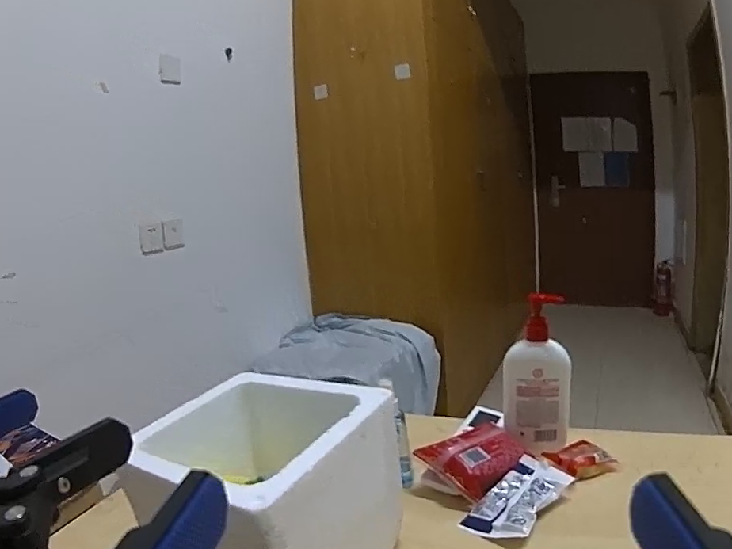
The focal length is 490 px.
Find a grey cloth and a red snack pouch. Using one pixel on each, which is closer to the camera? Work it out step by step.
Grey cloth: pixel (336, 345), depth: about 178.9 cm
Red snack pouch: pixel (472, 459), depth: about 50.0 cm
Comparison: 50.0 < 178.9
Closer: red snack pouch
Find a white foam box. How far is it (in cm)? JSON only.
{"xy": [309, 538], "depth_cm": 29.2}
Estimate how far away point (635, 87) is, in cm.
342.8
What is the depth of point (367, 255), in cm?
191.6
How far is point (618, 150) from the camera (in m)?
3.661
